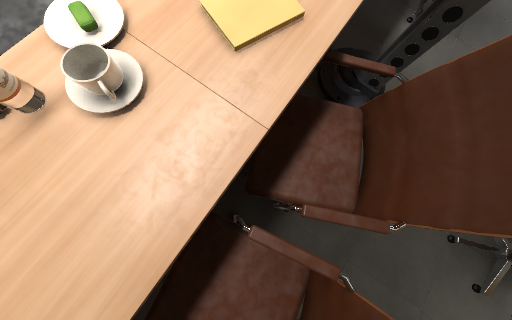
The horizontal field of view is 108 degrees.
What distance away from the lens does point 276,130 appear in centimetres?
74.8

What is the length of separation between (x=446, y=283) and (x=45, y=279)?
1.76 m

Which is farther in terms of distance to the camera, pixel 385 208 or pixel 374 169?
pixel 374 169

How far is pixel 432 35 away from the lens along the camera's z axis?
0.80 meters

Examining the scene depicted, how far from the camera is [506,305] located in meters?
1.12

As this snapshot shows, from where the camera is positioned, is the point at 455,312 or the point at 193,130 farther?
the point at 455,312

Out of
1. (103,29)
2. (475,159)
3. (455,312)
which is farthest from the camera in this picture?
(455,312)

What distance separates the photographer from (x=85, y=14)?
0.39 metres

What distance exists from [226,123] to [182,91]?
118 mm

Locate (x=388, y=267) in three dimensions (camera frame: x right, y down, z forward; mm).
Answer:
(777, 631, 1098)

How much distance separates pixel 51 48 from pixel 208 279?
2.334ft

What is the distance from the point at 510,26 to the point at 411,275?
2.33 meters

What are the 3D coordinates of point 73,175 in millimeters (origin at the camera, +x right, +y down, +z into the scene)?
(-337, 29, 345)

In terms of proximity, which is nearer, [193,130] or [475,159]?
[193,130]

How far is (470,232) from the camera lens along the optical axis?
1.338ft

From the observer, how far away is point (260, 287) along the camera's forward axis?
0.61 m

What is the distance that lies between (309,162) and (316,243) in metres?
0.61

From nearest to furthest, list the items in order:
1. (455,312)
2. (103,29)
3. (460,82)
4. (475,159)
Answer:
(103,29)
(475,159)
(460,82)
(455,312)

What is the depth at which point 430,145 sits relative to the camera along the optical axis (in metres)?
0.56

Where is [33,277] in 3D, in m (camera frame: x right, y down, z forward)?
(-0.365, 0.193, 0.307)

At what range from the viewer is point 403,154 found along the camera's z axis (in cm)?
62.5

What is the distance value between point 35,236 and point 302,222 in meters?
1.05

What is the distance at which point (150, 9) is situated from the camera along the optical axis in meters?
0.44
